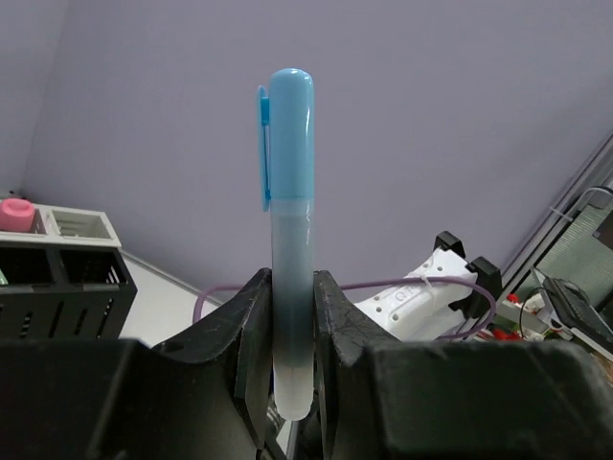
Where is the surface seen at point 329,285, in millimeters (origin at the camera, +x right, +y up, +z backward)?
(6, -16, -121)

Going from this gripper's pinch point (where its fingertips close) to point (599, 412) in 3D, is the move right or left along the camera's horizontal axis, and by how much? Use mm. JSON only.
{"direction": "right", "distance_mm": 30}

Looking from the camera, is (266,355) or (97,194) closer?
(266,355)

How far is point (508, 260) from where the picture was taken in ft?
2.54

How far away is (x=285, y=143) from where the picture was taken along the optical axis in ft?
0.37

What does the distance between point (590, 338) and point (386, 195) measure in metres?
0.44

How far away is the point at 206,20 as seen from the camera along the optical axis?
0.68 meters

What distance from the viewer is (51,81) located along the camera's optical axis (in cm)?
75.1

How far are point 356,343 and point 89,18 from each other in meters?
0.88

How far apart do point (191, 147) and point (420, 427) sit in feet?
2.62

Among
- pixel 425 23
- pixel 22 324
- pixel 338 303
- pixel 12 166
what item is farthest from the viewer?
pixel 12 166

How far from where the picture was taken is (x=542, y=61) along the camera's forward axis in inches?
25.73

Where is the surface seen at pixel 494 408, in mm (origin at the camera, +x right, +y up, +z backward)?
(15, -14, -31)

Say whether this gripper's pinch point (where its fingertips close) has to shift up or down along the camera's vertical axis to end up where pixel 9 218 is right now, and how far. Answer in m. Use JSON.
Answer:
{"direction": "up", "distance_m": 0.040}

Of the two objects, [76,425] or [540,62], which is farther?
[540,62]

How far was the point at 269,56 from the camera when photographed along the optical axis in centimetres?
69.4

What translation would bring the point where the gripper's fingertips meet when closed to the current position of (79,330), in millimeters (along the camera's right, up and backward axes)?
(-311, -115, -363)

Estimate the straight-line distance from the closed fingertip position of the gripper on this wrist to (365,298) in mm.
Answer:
716

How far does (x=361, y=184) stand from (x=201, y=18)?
430mm

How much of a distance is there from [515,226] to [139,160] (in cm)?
78.8

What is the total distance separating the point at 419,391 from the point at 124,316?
0.59 meters

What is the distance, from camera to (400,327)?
44.7 cm

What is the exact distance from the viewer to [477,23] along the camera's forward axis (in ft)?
2.12

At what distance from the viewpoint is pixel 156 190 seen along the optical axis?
2.634 ft

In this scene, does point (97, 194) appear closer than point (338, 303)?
No

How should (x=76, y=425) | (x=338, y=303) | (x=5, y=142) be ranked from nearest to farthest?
1. (x=76, y=425)
2. (x=338, y=303)
3. (x=5, y=142)

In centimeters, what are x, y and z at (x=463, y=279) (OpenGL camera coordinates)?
(19.6, -5.6, -47.7)
